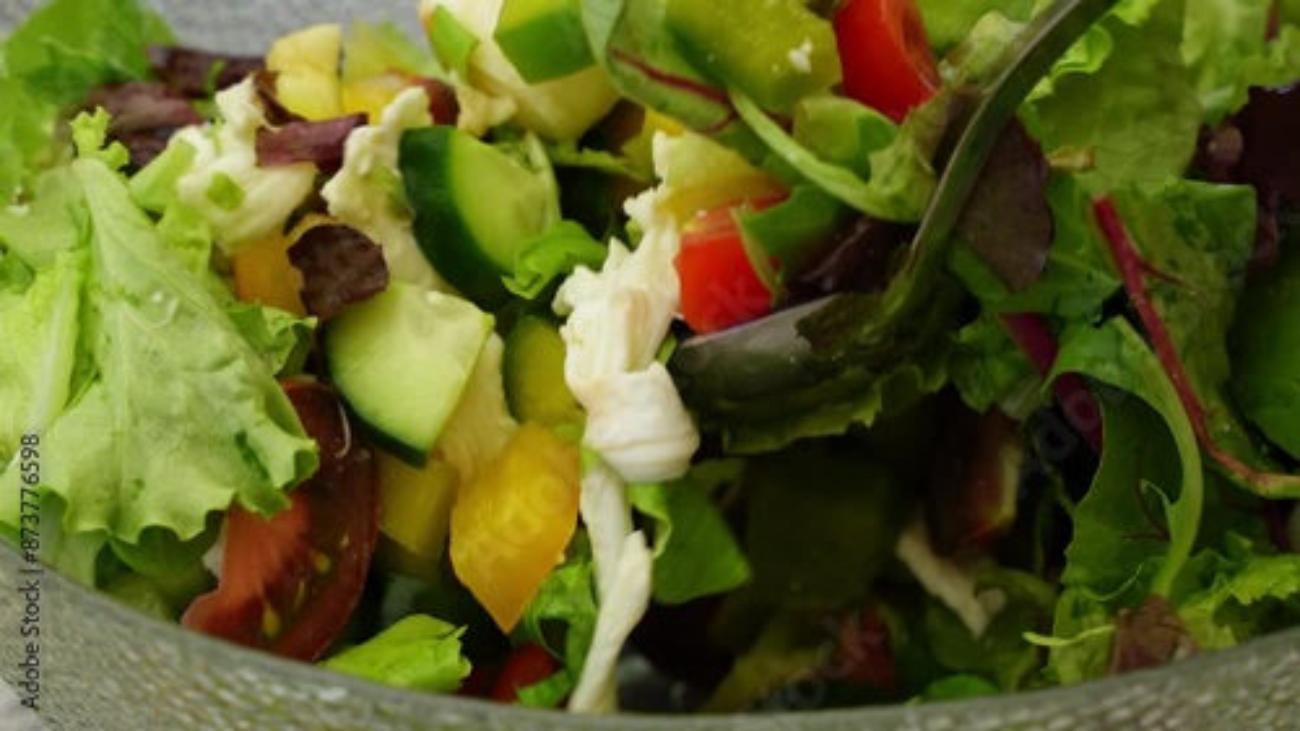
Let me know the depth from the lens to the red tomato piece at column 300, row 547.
about 0.389 m
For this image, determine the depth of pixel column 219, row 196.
about 0.414 m
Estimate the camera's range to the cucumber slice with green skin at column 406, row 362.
about 0.402 m
